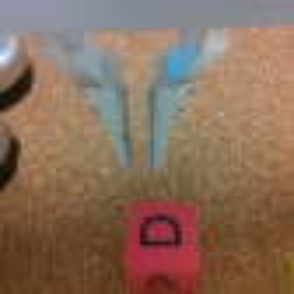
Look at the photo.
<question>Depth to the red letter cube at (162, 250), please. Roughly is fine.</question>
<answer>177mm.</answer>
